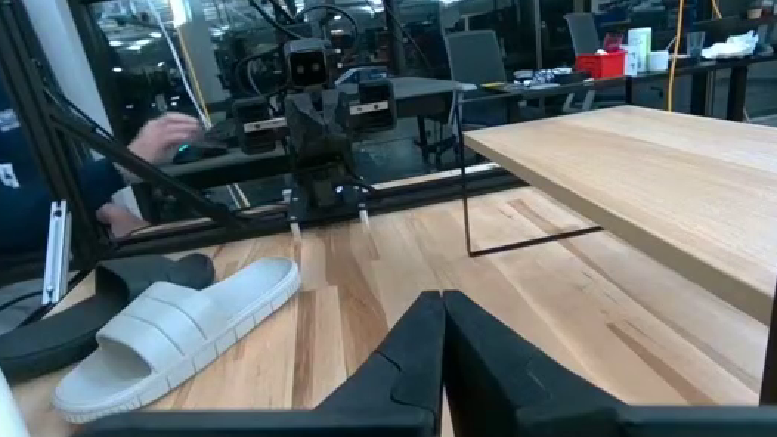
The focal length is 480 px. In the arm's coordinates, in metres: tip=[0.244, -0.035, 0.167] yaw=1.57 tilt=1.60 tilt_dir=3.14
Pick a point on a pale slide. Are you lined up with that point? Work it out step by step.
Pale slide: pixel (179, 325)
Spot straight below the gripper: below the image
Error right in the image ≈ -0.223 m
Error up in the image ≈ 0.264 m
Image right, in the arm's axes = (cos(yaw), sin(yaw)) = (cos(1.57), sin(1.57)) = (0.001, 1.000)
Image up, in the arm's axes = (-sin(yaw), cos(yaw)) = (-1.000, 0.001)
Move = error right · image right + error up · image up = -0.223 · (0.001, 1.000) + 0.264 · (-1.000, 0.001) = (-0.264, -0.223) m
Target = tip + move = (0.244, -0.035) + (-0.264, -0.223) = (-0.020, -0.258) m
Distance to move = √((-0.264)² + (-0.223)²) = 0.346 m
Lined up (within 0.02 m)? 0.346 ≥ 0.02, so no
